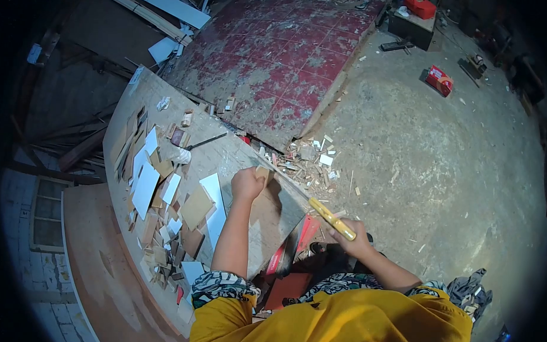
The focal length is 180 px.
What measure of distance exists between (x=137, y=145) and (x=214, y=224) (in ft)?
2.81

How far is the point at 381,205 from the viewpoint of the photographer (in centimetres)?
106.5

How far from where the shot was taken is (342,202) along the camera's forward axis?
118.6cm

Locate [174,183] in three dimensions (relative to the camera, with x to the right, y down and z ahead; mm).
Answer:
(-475, 60, 782)

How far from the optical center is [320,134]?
1302mm

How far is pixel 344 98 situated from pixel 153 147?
4.487 ft

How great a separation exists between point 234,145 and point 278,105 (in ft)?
2.55

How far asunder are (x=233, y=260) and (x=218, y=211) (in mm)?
337

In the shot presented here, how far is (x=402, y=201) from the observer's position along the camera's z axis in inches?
39.37

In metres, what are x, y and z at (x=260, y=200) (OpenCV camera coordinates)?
(-0.044, 0.100, 0.618)

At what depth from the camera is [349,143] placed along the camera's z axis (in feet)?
3.96

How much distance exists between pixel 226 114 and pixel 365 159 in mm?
1206

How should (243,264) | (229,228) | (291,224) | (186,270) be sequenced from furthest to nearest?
(186,270) → (291,224) → (229,228) → (243,264)

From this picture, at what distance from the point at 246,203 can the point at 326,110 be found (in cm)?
110.0

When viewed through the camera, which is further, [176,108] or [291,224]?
[176,108]

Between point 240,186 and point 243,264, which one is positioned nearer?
point 243,264

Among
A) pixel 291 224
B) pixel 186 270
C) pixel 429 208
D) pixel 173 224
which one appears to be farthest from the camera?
pixel 429 208

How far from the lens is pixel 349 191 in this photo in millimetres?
1172

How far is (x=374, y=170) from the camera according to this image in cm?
111.9

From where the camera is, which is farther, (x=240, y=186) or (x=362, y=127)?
(x=362, y=127)

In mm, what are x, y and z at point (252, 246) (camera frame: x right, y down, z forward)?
(-75, 262, 599)

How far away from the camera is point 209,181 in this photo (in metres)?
0.70

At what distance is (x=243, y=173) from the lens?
0.49 metres
